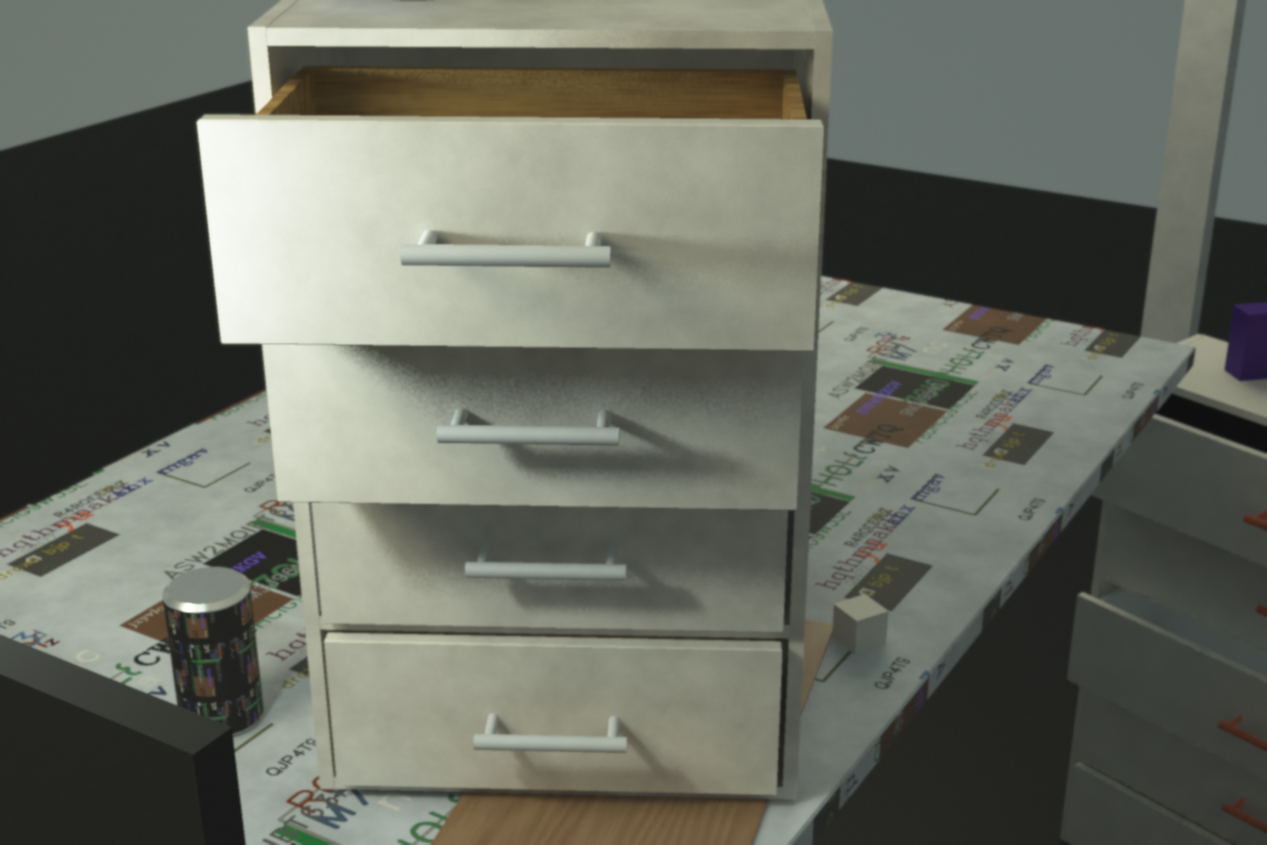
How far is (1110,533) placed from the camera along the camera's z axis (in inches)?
90.47

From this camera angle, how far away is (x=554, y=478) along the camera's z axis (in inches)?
40.89

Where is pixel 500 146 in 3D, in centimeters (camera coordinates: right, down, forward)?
(-6.9, -14.2, 87.1)

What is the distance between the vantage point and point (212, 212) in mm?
892

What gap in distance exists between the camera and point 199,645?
4.202ft

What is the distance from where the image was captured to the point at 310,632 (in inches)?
47.34

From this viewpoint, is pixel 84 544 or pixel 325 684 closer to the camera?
pixel 325 684

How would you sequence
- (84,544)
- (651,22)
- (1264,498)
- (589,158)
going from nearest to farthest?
(589,158) < (651,22) < (84,544) < (1264,498)

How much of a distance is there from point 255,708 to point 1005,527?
740 mm

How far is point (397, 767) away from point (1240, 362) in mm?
1380

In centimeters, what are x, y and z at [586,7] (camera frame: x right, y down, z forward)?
(-3.0, -26.7, 108.5)

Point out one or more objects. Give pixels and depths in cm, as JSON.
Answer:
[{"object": "can", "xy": [214, 646], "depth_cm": 128.3}]

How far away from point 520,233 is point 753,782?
516 millimetres

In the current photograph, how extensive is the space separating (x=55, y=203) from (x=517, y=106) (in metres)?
4.820

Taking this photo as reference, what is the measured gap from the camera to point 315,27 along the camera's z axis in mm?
1028

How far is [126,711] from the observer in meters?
0.635

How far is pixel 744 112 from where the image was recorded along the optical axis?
1.088m

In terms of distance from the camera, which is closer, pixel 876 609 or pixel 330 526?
pixel 330 526
